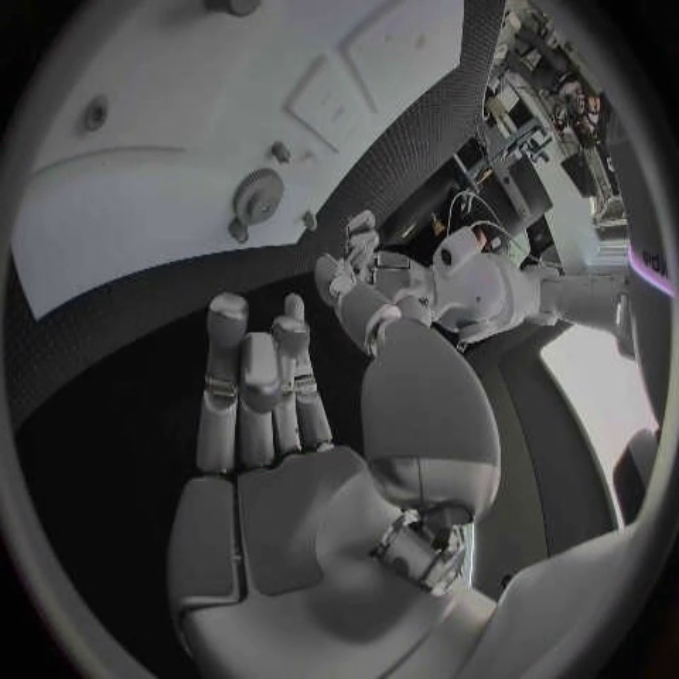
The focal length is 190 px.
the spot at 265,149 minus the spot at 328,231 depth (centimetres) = -28
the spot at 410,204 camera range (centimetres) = 125
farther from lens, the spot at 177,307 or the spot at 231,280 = spot at 231,280
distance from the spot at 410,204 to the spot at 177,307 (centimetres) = 153
